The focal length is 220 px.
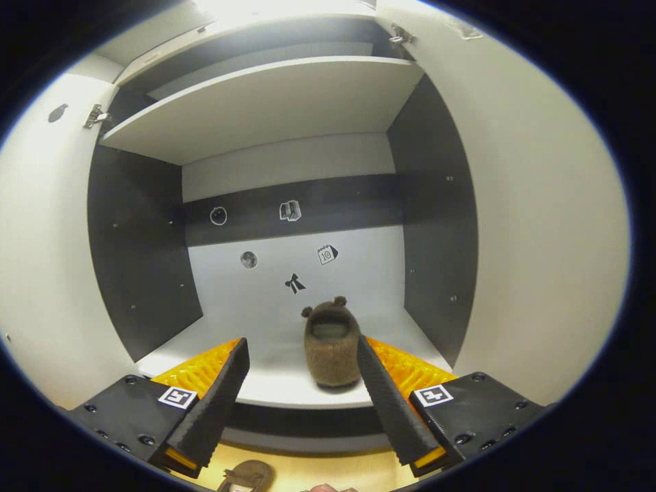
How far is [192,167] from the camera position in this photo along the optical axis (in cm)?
42.5

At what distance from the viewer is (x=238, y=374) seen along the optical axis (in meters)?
0.104

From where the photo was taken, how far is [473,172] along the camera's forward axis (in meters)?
0.163

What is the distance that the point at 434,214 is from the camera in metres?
0.279

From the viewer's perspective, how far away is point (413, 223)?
38.0cm

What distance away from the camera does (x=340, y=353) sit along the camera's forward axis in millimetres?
210

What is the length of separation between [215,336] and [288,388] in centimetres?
22.2

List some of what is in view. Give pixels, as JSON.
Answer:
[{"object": "shelved shoe", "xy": [332, 339]}]

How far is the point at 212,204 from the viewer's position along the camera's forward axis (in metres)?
0.438

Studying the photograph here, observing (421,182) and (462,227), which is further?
(421,182)

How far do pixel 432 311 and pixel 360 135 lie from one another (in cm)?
41.4

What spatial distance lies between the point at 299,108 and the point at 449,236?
0.998 ft

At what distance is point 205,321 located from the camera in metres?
0.419

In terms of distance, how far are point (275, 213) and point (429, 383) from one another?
42.7 centimetres

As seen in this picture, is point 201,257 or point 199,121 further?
point 201,257

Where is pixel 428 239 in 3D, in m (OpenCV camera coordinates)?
(0.157, -0.012, 0.312)

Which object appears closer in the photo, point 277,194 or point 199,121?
point 199,121

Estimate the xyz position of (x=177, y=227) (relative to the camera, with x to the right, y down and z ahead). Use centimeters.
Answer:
(-34.1, -5.0, 40.9)
